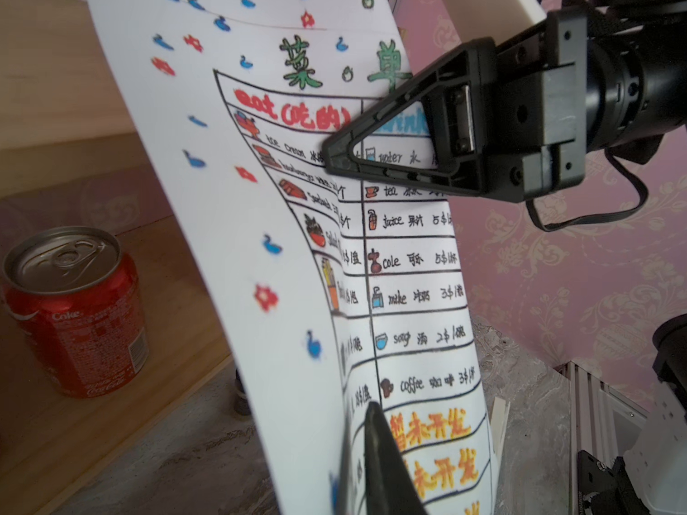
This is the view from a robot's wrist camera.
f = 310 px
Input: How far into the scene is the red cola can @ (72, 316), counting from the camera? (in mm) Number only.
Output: 176
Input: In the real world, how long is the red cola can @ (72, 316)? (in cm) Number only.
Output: 11.9
